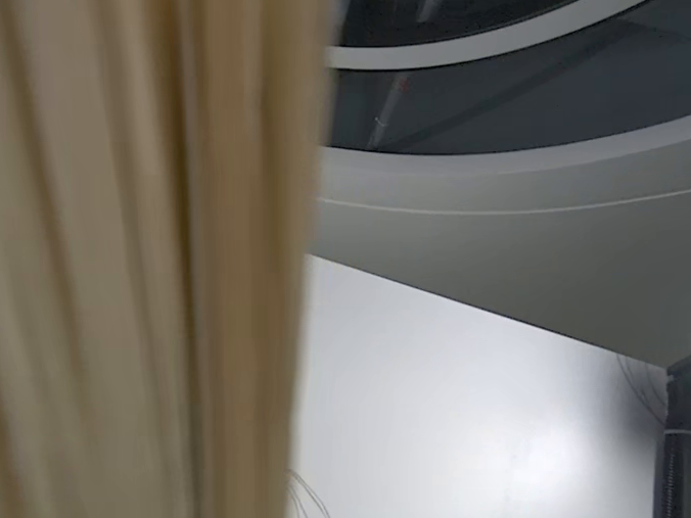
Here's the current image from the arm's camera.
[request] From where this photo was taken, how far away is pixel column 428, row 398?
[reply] 80.1 centimetres
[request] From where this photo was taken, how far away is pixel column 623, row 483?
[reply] 81.0 centimetres
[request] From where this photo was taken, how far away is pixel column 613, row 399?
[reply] 85.1 centimetres
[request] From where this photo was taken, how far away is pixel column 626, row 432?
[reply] 83.7 centimetres
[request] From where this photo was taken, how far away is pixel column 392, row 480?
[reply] 75.2 centimetres
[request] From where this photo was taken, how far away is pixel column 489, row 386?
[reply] 82.3 centimetres
